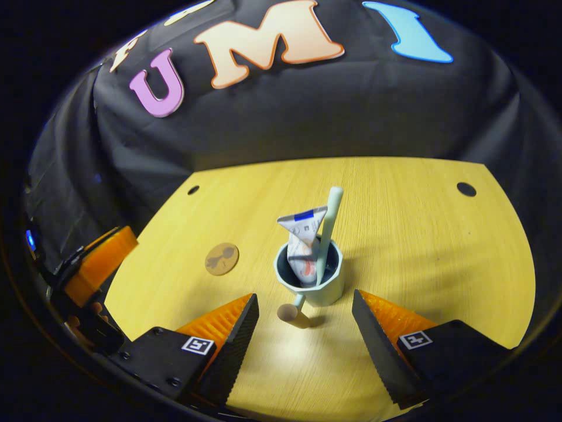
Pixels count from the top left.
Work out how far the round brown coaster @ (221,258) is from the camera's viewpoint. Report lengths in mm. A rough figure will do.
365 mm
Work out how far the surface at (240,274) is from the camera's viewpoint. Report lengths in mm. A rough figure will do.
325 mm
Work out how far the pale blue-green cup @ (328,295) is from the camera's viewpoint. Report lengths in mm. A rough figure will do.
196 mm
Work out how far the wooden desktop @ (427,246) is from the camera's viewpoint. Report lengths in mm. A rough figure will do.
243 mm
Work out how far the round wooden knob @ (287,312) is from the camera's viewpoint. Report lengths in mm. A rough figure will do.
158 mm
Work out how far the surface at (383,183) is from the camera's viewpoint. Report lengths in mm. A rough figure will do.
400 mm
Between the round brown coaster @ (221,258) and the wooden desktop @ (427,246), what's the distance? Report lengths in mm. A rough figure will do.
394 mm
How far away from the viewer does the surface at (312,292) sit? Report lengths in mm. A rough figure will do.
176 mm
